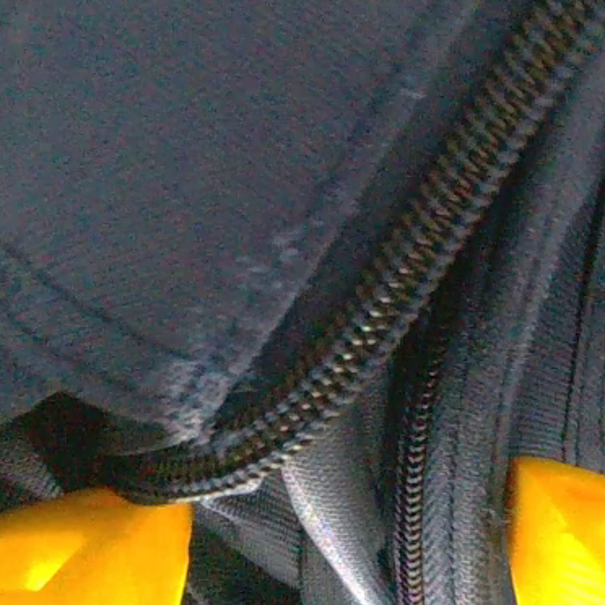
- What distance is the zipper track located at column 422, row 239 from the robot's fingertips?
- 45 mm
